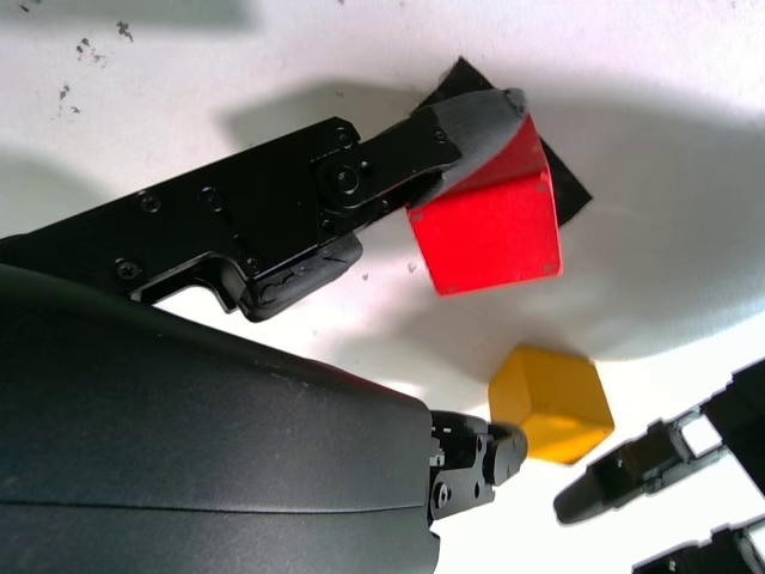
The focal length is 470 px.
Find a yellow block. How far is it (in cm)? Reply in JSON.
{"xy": [545, 391], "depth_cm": 24.6}
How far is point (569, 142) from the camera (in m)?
0.185
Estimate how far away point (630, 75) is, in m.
0.167
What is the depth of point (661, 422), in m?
0.256
